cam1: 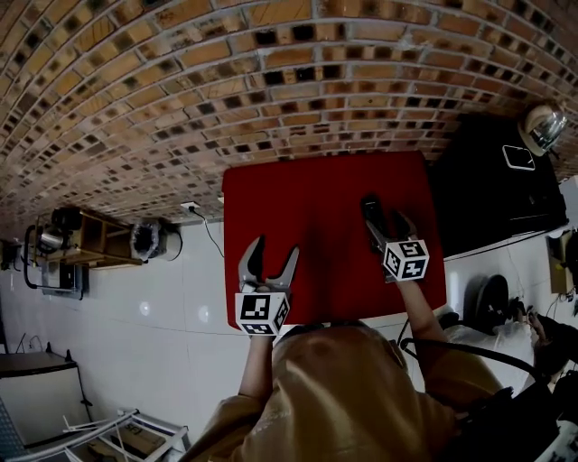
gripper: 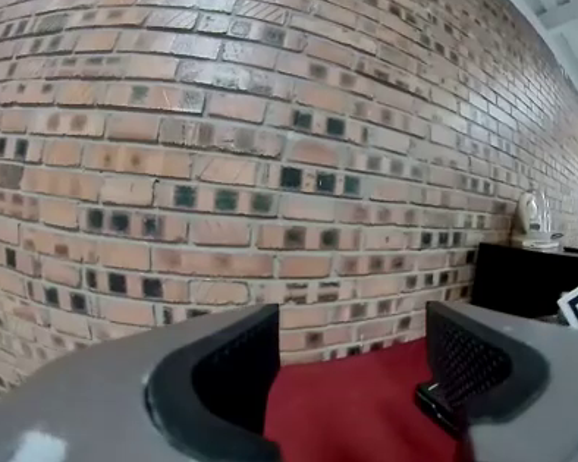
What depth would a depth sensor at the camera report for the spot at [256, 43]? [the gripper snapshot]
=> The camera is separated from the spot at [256, 43] by 0.380 m.
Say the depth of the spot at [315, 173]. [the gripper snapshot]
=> The depth of the spot at [315, 173] is 0.447 m.
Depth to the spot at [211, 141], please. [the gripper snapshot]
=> The camera sees the spot at [211, 141] at a depth of 0.400 m.
